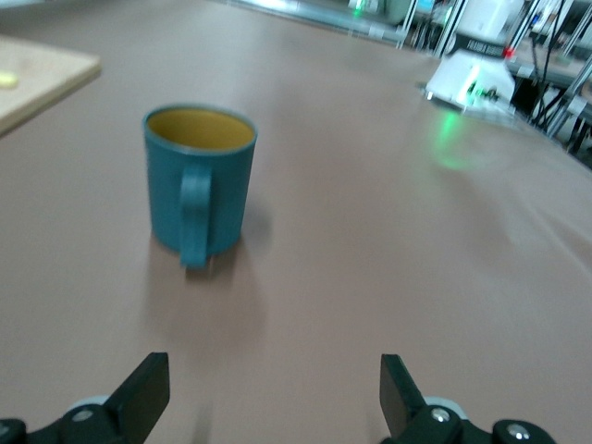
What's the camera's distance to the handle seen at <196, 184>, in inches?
Its depth is about 8.9 in.
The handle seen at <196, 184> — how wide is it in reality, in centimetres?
About 1.8 cm across.
